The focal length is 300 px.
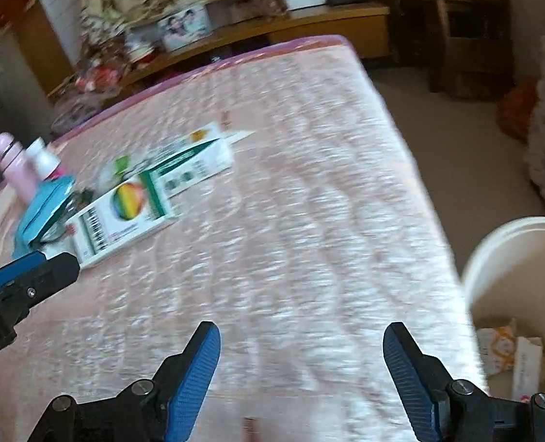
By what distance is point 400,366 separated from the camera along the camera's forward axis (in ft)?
0.280

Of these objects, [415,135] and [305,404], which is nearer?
[305,404]

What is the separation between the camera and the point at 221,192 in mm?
276

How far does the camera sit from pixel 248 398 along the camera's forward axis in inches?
5.71

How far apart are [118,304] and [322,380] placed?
0.178 metres

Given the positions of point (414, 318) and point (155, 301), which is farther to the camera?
point (155, 301)

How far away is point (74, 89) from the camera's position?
50.41 inches

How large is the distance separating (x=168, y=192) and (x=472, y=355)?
28.8 cm

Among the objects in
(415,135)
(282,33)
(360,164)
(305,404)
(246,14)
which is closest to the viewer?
(305,404)

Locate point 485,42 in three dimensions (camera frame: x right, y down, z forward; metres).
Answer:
(0.848, -0.779, 0.842)

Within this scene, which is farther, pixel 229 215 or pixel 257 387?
pixel 229 215

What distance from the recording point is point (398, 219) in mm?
198

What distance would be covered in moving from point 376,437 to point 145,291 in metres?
0.195

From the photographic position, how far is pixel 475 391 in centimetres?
5.8

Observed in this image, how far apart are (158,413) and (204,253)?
6.69 inches

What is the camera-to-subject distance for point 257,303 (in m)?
0.186

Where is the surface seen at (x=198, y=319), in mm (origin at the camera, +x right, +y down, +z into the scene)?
(-51, 65, 191)

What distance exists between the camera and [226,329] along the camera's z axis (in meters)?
0.179

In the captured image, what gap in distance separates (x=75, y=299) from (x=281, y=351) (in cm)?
21.8

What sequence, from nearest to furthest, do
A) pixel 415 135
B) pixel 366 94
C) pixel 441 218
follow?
pixel 366 94 → pixel 441 218 → pixel 415 135

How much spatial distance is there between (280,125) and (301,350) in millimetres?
253

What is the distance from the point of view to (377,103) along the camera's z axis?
318 mm

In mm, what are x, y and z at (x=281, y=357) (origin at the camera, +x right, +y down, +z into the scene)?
(4, 77, 157)
